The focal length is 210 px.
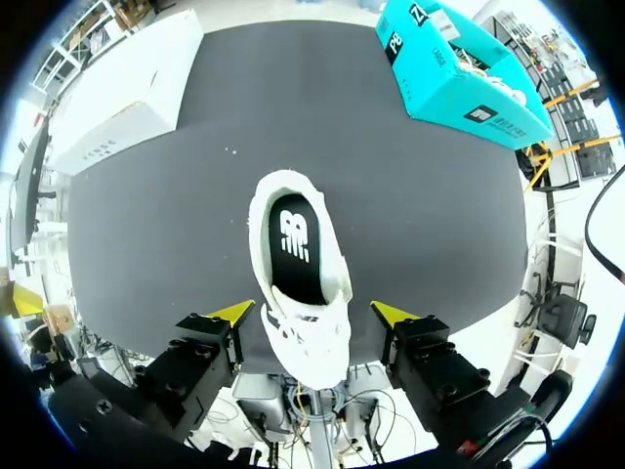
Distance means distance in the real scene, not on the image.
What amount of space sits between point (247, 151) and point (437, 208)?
309 millimetres

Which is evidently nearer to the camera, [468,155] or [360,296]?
[360,296]

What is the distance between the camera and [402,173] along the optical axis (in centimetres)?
29.3

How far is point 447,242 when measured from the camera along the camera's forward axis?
0.30m

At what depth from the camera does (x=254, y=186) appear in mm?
272

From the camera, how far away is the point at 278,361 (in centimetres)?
27.2

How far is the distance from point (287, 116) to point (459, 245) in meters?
0.36

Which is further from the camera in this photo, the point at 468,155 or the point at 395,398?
the point at 395,398

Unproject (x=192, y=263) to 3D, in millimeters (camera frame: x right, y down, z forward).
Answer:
(-177, 48, 263)

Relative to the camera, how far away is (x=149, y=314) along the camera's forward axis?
25.3 cm

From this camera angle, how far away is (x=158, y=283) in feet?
0.84

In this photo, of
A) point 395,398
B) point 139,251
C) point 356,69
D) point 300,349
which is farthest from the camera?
point 395,398

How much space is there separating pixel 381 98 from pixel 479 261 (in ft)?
1.17

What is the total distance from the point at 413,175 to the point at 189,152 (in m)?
0.35

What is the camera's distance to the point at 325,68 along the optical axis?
0.28 m

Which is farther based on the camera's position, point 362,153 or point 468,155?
point 468,155

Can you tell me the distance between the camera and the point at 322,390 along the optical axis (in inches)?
35.51

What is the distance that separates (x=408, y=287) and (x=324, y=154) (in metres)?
0.24

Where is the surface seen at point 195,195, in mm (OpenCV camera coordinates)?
(-173, -50, 264)

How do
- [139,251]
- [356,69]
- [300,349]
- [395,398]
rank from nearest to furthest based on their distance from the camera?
[300,349] < [139,251] < [356,69] < [395,398]

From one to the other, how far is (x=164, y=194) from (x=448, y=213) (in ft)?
1.53

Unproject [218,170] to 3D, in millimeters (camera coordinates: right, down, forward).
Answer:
(-138, -87, 268)

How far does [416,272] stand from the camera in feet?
0.96
